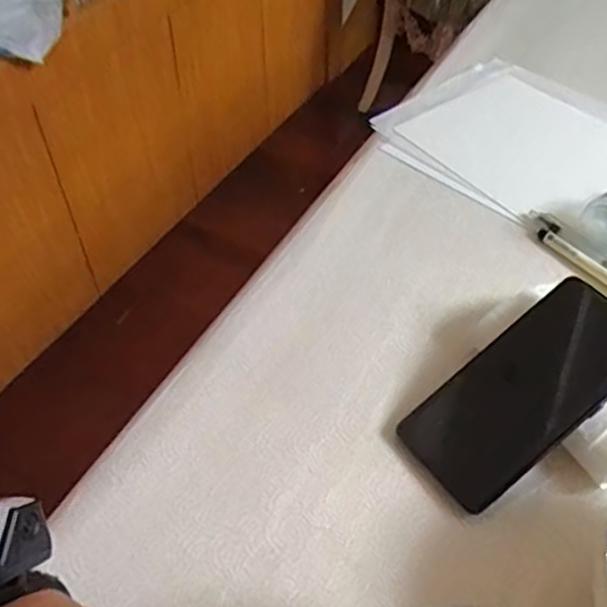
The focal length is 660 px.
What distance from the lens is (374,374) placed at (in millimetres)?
485

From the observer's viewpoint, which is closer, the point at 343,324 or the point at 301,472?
the point at 301,472

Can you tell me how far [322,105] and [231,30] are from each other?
0.333 meters

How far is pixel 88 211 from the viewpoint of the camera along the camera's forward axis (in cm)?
145.8

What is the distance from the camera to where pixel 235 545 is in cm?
40.1

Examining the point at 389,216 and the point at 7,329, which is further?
the point at 7,329

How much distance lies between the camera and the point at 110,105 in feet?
4.831

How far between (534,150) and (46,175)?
102.7 centimetres

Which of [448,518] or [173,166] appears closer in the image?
[448,518]

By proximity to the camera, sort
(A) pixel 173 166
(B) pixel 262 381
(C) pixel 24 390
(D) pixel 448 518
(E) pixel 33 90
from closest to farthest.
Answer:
1. (D) pixel 448 518
2. (B) pixel 262 381
3. (E) pixel 33 90
4. (C) pixel 24 390
5. (A) pixel 173 166

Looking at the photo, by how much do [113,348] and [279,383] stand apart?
113.9 cm

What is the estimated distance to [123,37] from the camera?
1.428m

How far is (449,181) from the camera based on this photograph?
63.5cm

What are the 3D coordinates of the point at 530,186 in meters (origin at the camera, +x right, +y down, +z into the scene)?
(0.216, -0.111, 0.627)

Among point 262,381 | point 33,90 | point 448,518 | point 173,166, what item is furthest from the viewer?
point 173,166

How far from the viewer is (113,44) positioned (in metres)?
1.397

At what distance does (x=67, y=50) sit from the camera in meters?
1.254

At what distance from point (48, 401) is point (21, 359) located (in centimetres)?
11.3

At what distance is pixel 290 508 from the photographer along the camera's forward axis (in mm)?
417

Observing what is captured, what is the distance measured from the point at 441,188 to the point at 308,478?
32.5cm

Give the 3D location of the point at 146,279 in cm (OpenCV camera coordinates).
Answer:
(-38.3, -5.9, 159.5)

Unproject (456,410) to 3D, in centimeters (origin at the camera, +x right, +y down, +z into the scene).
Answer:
(10.2, 7.2, 44.0)

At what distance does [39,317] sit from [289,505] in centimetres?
112.7
